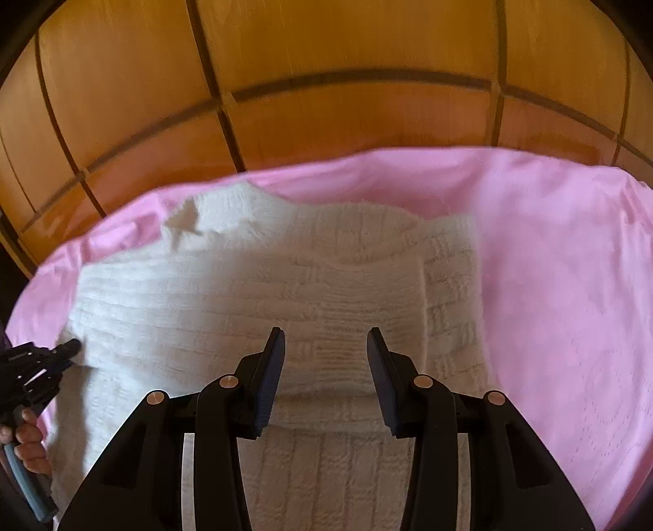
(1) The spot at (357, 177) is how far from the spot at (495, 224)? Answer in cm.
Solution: 17.3
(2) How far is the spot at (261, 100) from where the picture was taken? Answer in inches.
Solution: 10.6
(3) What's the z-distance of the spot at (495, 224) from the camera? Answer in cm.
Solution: 21.8
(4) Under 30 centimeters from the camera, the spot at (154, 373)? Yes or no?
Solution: yes
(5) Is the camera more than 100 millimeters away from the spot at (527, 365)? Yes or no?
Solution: yes
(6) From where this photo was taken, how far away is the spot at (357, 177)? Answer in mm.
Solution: 294
